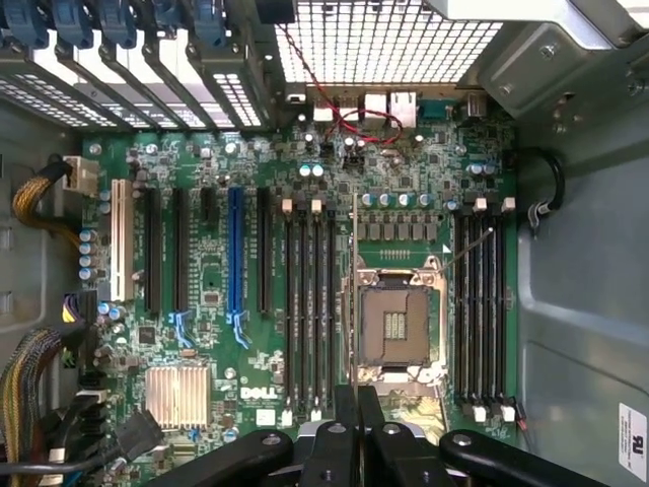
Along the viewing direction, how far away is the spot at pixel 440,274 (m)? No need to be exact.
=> Its depth is about 0.29m.
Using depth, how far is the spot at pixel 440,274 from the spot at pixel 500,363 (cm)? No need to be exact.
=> I get 8cm.
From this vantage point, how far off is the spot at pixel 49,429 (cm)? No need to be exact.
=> Roughly 27cm from the viewpoint.
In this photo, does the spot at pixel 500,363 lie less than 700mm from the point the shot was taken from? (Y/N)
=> Y
